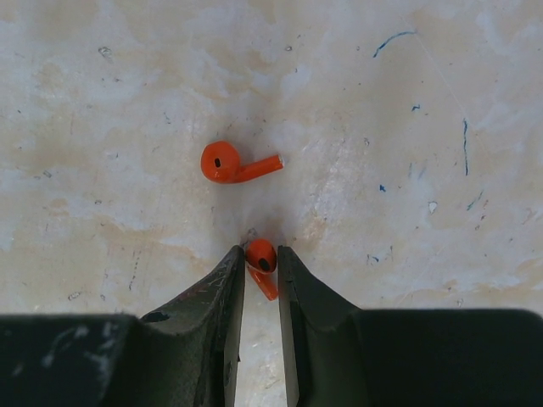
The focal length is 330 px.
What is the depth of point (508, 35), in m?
0.128
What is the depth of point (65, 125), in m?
0.130
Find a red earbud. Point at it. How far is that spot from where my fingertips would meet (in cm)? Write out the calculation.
Where the fingertips would meet: at (263, 251), depth ≈ 14.9 cm
Red earbud: at (221, 165), depth ≈ 12.7 cm
Ahead = object depth - fingertip depth = 12.7 - 14.9 = -2.2 cm
Right of the fingertips ≈ -1.5 cm
Down from the fingertips ≈ -3.6 cm
Total distance = sqrt(ahead^2 + right^2 + down^2) = sqrt((-2.2)^2 + (-1.5)^2 + (-3.6)^2) = 4.5 cm
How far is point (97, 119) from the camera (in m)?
0.129
